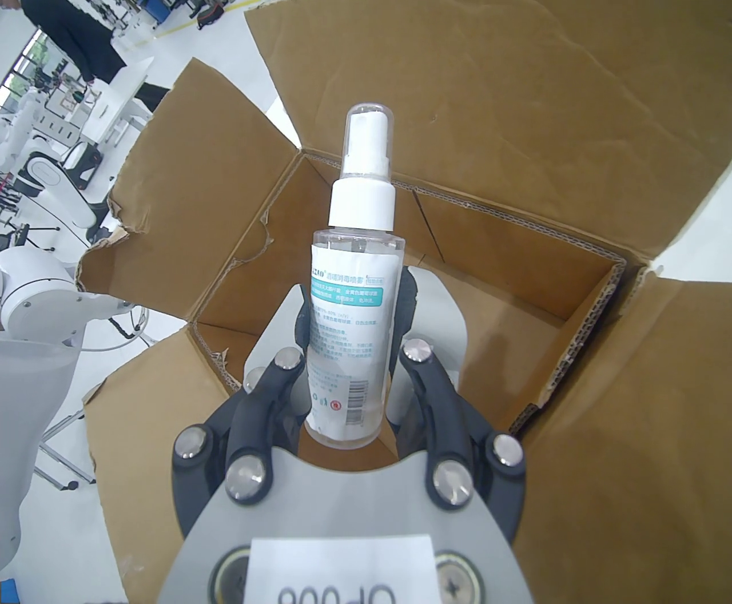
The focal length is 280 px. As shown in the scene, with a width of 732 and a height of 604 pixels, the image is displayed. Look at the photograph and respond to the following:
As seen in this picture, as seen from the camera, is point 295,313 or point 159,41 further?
point 159,41

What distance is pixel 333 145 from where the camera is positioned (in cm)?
26.5

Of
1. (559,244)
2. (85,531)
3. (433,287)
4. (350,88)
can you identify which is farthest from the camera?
(85,531)

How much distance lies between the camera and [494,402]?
10.95 inches

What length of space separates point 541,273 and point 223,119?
301 millimetres

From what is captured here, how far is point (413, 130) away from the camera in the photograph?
0.621ft

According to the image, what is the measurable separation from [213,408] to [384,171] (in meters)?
0.229

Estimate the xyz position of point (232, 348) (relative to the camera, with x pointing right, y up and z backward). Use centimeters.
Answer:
(-13.4, -6.1, -30.2)

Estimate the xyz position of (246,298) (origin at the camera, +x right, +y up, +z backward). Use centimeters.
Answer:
(-13.1, -0.8, -33.4)

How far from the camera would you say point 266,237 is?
0.312 metres

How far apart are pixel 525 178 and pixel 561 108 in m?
0.045

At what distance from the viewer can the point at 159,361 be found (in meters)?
0.266

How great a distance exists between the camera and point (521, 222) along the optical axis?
17.2cm

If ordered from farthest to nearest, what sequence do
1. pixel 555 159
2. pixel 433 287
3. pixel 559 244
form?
pixel 559 244 > pixel 555 159 > pixel 433 287

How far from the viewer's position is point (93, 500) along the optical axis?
147.3 cm

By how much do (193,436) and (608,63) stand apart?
0.187m

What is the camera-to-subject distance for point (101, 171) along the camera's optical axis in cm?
329.0

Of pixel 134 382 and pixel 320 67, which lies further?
pixel 134 382

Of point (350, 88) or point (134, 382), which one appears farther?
point (134, 382)

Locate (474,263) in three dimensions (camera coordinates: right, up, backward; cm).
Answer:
(12.4, 3.0, -28.2)

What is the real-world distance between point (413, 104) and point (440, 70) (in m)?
0.031

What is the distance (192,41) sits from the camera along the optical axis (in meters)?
3.231

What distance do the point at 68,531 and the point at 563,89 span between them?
2.825 m
